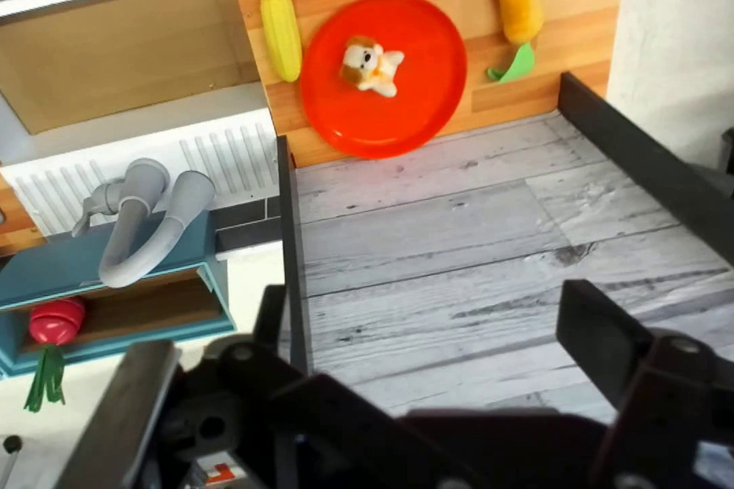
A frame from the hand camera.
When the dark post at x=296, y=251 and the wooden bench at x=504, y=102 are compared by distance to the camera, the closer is the dark post.
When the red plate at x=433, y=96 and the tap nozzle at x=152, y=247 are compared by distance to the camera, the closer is the tap nozzle.
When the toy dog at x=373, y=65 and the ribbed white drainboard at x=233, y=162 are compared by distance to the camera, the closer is the toy dog.
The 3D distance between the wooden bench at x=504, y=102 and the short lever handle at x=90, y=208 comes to 482 mm.
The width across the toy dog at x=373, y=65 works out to 55 mm.
